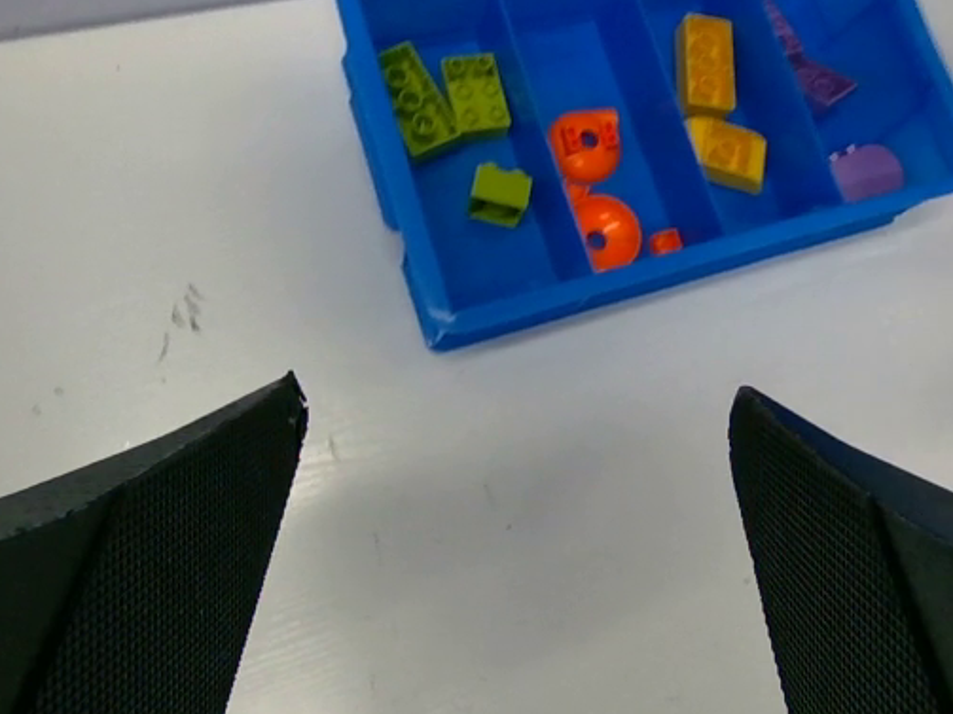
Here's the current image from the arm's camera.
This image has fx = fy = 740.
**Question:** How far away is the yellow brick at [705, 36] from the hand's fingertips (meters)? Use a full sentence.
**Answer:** The yellow brick at [705, 36] lies roughly 0.407 m from the fingertips.

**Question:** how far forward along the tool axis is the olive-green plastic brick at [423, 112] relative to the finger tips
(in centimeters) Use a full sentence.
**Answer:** In the gripper's forward direction, the gap from the tips to the olive-green plastic brick at [423, 112] measures 27.3 cm.

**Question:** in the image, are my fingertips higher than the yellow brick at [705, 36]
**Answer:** No.

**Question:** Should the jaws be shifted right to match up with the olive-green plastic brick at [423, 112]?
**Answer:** No.

